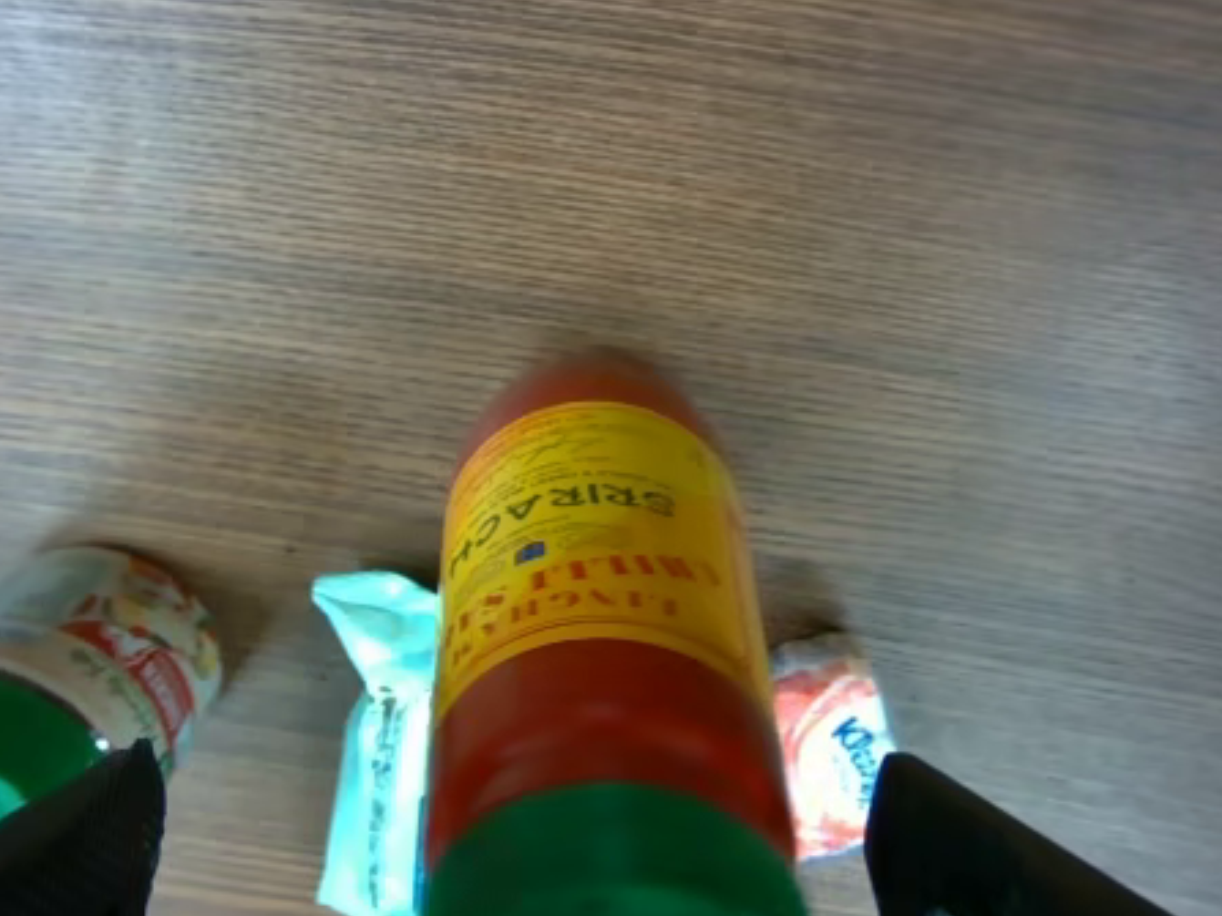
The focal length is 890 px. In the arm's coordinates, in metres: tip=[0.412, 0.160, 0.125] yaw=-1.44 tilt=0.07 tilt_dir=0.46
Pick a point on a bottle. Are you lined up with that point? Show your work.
Bottle: pixel (611, 838)
Going straight down, the gripper lands at: (511, 796)
Error right in the image ≈ 0.010 m
Error up in the image ≈ 0.001 m
Image right, in the arm's axes = (cos(yaw), sin(yaw)) = (cos(-1.44), sin(-1.44)) = (0.130, -0.991)
Image up, in the arm's axes = (-sin(yaw), cos(yaw)) = (0.991, 0.130)
Move = error right × image right + error up × image up = 0.010 × (0.130, -0.991) + 0.001 × (0.991, 0.130) = (0.002, -0.010) m
New position = tip + move = (0.412, 0.160) + (0.002, -0.010) = (0.414, 0.150) m
Length of the move = √(0.002² + (-0.010)²) = 0.010 m
Lined up (within 0.02 m)? 0.010 < 0.02, so yes
